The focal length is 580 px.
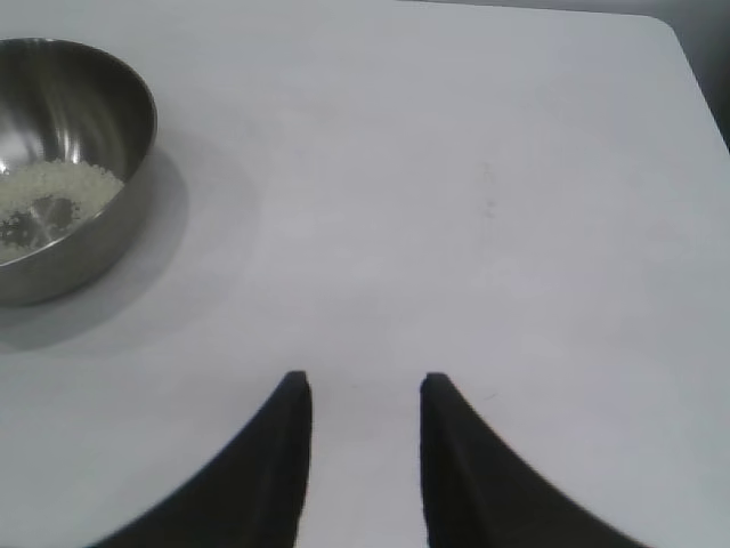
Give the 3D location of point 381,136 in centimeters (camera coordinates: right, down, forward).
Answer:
(1.1, -10.4, 48.7)

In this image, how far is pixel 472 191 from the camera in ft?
1.479

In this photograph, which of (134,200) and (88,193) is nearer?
(134,200)

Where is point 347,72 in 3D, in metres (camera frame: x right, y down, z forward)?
(-0.020, -0.173, 0.537)

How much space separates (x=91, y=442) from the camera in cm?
33.2

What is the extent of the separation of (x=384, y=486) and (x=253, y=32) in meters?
0.445

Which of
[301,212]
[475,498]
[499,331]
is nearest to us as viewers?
[475,498]

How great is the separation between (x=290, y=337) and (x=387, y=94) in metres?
0.255

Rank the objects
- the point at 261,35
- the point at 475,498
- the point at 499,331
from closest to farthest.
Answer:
the point at 475,498 < the point at 499,331 < the point at 261,35

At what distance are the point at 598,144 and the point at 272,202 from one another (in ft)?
0.884

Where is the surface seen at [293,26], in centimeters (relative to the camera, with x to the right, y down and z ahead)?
(-7.4, -23.2, 58.0)

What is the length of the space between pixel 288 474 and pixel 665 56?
0.595 m

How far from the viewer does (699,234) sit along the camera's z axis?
427mm

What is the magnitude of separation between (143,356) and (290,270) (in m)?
0.108

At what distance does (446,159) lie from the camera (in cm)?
47.1

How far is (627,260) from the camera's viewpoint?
412mm

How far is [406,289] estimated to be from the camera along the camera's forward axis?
1.298ft

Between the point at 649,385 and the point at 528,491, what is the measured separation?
0.318 metres

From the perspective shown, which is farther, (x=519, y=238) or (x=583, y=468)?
(x=519, y=238)

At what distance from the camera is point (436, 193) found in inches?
17.67

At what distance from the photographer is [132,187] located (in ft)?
1.152

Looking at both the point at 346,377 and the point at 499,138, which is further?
the point at 499,138

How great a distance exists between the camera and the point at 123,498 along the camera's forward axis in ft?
1.029
